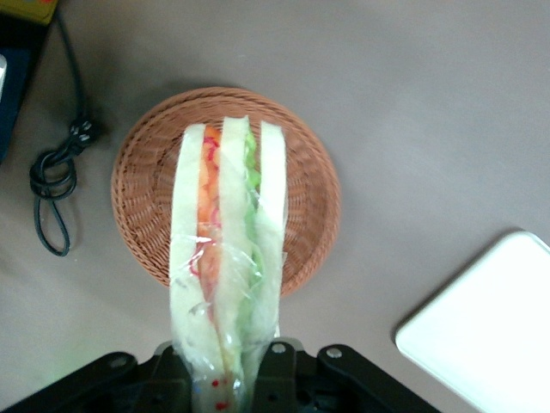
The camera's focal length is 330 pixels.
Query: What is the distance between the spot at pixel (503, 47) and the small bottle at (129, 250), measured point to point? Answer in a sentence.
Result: I can't answer that: there isn't a small bottle in the photo.
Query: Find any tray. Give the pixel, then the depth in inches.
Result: (481, 335), 20.9 in
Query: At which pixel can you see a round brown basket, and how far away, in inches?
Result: (305, 185), 17.7 in
